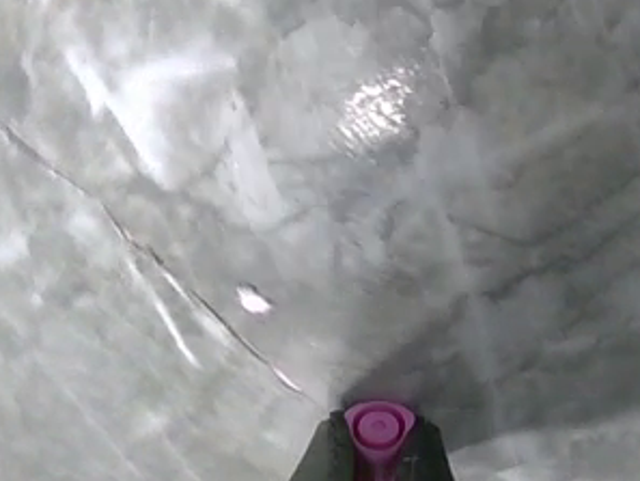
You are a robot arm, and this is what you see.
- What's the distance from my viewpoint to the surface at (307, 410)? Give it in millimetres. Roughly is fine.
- 151 mm
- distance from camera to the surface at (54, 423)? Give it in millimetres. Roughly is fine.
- 182 mm
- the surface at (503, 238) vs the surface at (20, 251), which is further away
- The surface at (20, 251)
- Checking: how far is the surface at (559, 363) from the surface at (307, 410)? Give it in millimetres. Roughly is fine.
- 49 mm
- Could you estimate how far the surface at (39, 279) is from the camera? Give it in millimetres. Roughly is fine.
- 150 mm
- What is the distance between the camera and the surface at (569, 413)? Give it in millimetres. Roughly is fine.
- 130 mm
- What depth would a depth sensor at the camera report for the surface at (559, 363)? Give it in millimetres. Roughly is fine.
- 123 mm
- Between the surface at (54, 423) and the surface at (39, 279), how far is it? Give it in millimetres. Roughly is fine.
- 47 mm
